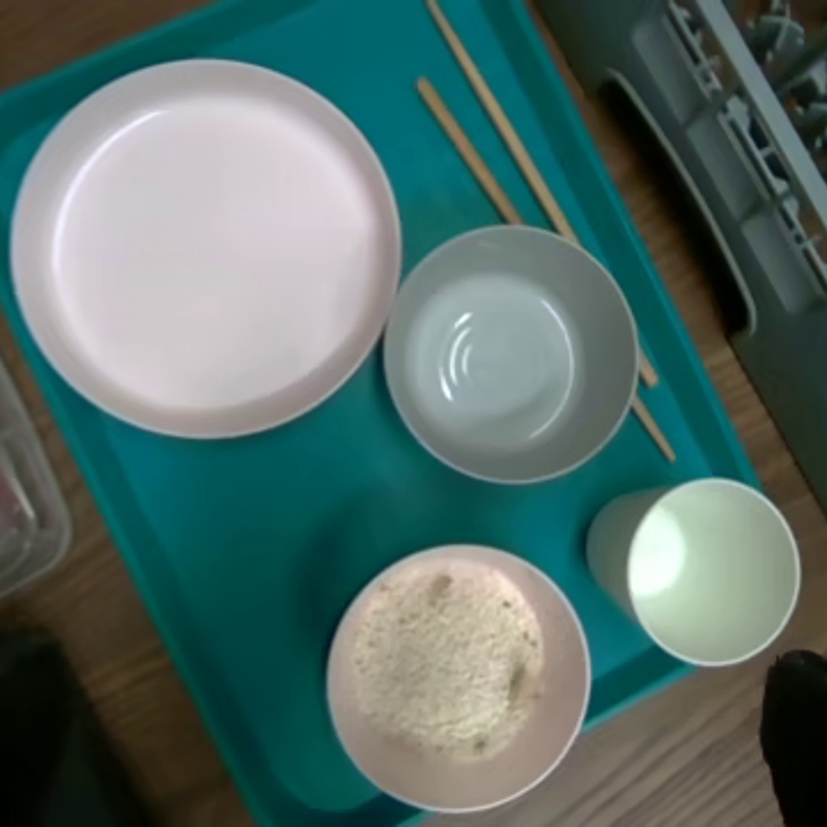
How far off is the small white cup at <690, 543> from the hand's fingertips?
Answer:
The fingertips are 11.6 inches from the small white cup at <690, 543>.
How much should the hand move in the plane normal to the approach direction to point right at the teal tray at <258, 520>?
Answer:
Aligning the claw with the teal tray at <258, 520> in the gripper's own frame takes 3.2 inches left and 5.6 inches down.
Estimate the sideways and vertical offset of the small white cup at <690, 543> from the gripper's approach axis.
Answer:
The sideways and vertical offset from the gripper's axis to the small white cup at <690, 543> is 5.1 inches right and 5.5 inches down.
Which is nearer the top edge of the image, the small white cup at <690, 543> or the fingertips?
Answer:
The small white cup at <690, 543> is closer to the top edge than the fingertips.
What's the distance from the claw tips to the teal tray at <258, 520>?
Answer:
I estimate 11.6 inches.
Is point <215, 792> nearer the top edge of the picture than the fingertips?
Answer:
No.
